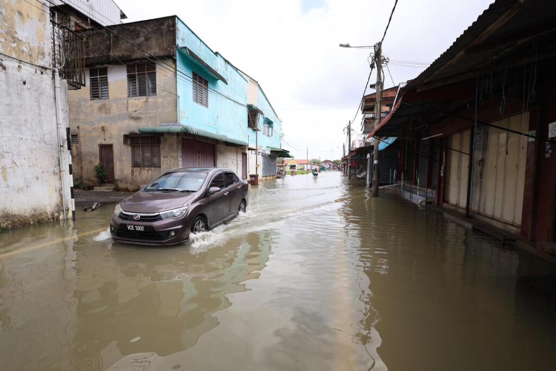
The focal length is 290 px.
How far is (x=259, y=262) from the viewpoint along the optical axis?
483cm

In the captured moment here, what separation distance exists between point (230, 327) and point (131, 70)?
1486 centimetres

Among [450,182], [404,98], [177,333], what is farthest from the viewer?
[450,182]

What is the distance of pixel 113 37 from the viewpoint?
45.9 ft

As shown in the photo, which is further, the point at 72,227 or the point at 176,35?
the point at 176,35

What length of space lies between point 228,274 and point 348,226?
14.2 ft

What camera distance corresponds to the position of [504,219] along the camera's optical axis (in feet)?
22.1

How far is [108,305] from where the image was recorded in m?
3.34

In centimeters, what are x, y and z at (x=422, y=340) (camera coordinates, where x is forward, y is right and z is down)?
(273, 136, 145)

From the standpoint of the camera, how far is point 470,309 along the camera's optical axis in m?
3.31

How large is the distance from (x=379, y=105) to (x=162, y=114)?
1067cm

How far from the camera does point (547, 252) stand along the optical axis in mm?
4109

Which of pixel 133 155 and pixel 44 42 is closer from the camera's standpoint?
pixel 44 42

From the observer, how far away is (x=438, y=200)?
10.9m

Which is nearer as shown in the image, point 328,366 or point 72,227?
point 328,366

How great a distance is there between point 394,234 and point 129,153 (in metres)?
13.0

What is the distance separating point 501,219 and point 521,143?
70.6 inches

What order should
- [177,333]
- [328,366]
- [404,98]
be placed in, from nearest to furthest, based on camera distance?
[328,366]
[177,333]
[404,98]

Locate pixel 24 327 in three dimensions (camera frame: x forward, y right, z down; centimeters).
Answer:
(289, -252, 141)

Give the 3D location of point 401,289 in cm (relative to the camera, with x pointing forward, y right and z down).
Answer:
(381, 162, 136)

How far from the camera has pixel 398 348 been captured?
262 cm

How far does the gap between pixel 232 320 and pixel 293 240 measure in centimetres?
325

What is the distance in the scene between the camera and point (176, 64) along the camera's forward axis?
13.7 metres
